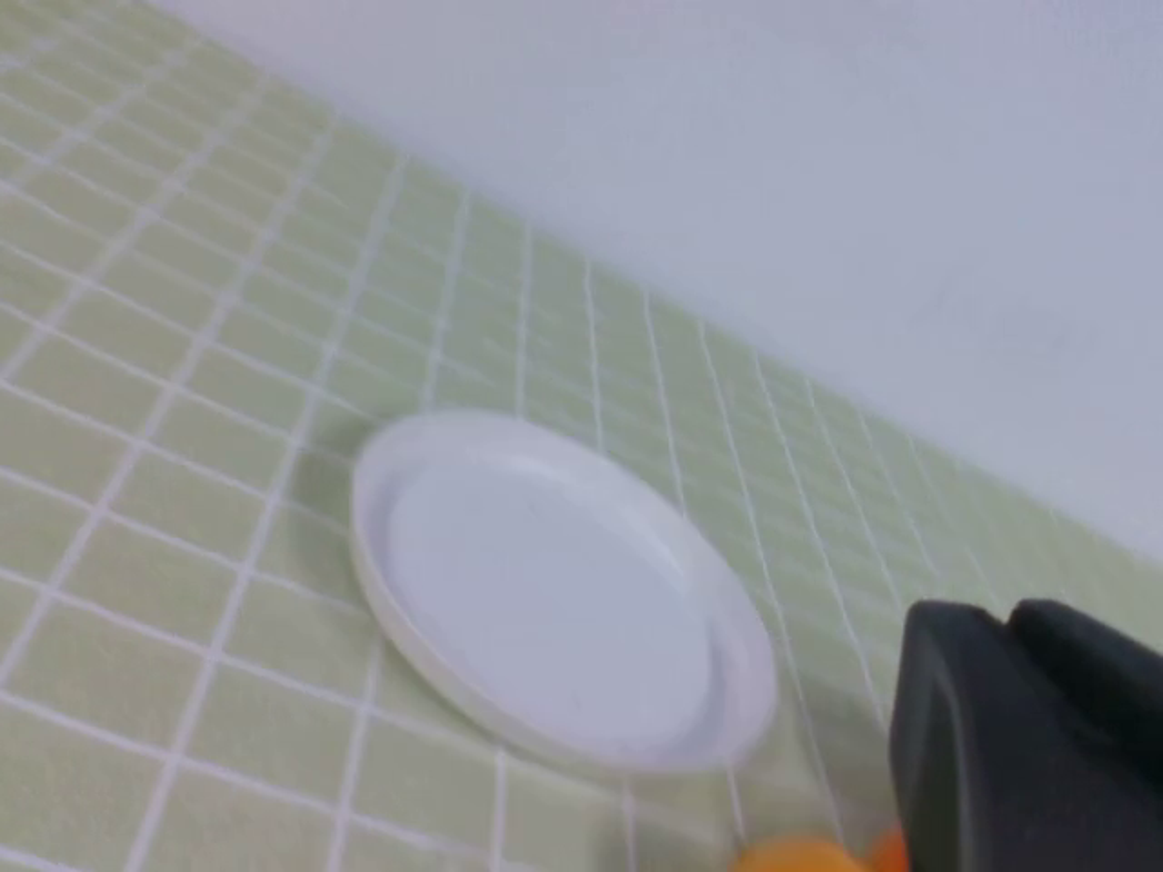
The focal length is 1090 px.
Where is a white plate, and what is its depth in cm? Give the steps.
Location: (535, 580)
Edge pixels: (364, 447), (746, 752)
Span in pixels = √((746 - 364)² + (752 - 447)²) = 489 px
Real span ≈ 18.2 cm
Depth = focal length × real span / span in pixels = 1090 × 18.2 / 489 = 40.6 cm
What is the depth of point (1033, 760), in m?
0.08
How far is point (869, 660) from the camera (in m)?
0.54
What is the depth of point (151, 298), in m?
0.45
